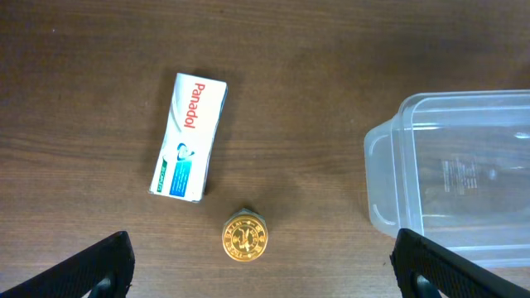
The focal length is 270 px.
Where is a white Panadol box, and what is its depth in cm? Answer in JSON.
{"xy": [199, 92], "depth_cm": 26.8}
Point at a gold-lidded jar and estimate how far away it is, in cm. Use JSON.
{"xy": [245, 234], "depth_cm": 22.9}
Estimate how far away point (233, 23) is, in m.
0.31
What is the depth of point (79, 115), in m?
0.29
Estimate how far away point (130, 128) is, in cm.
28.8
